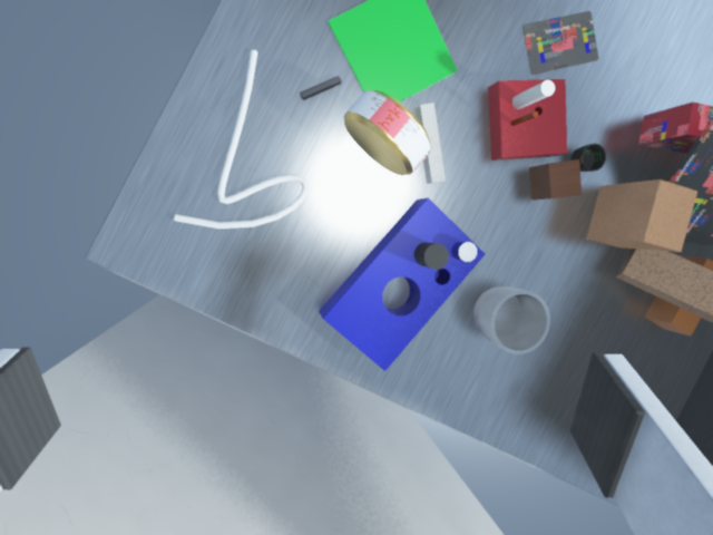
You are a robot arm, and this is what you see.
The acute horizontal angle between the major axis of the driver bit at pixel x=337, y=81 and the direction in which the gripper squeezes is 26 degrees.
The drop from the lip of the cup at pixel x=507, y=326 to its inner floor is 4 cm.
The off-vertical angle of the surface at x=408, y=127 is 80 degrees.
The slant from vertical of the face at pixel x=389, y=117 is 75 degrees.
